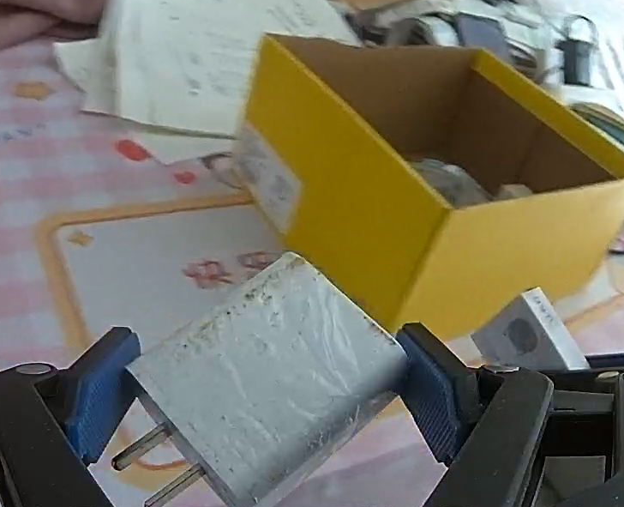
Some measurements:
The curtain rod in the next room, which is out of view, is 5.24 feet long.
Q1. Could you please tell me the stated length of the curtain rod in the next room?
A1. The curtain rod is stated to be 5.24 feet long.

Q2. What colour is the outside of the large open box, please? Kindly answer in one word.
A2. Yellow

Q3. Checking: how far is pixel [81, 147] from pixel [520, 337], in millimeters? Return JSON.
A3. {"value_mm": 383}

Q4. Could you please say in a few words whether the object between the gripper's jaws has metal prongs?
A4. Yes, it has metal prongs.

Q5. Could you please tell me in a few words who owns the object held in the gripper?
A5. The photo can't show that.

